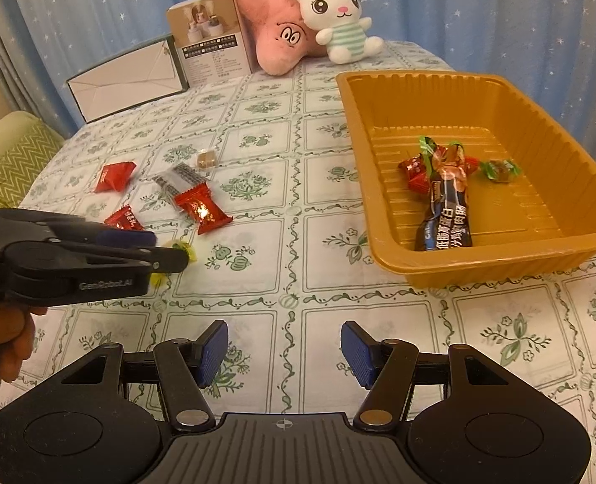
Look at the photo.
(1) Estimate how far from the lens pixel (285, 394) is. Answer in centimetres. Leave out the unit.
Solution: 16.6
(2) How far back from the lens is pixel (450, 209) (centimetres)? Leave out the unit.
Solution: 20.0
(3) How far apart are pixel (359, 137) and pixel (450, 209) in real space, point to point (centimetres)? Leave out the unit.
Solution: 8.2
